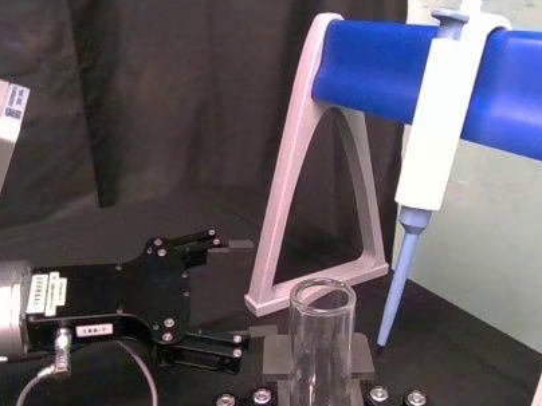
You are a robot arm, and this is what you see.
1. the depth at the surface at (518, 390) in centimeters? Format: JSON
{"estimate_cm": 42.9}
2. Of the two, the surface at (113, 221) and the surface at (20, 278), which is closest to the camera? Format: JSON
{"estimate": "surface at (20, 278)"}
3. Compute the depth of the surface at (264, 308) in camera coordinates. (Unit: centimeters) Format: JSON
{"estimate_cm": 52.1}
4. Depth to the surface at (236, 186), please. (Unit: centimeters) Format: JSON
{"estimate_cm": 84.7}
